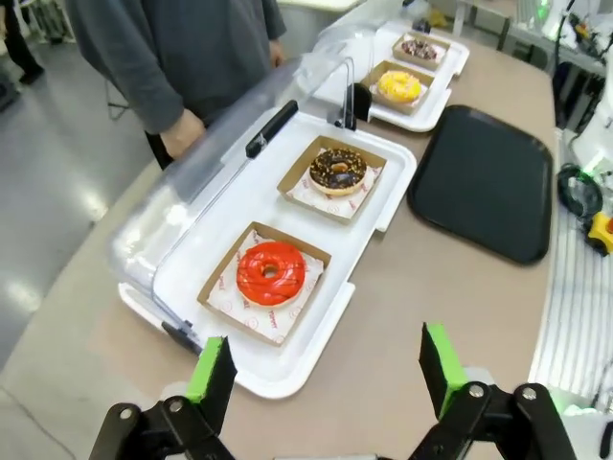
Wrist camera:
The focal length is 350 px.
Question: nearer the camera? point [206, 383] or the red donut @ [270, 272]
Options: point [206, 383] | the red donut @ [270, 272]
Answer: point [206, 383]

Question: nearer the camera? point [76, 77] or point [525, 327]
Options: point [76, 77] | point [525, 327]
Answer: point [525, 327]

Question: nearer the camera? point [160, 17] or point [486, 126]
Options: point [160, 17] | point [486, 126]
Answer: point [160, 17]

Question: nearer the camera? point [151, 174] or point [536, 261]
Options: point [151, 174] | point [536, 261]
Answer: point [536, 261]

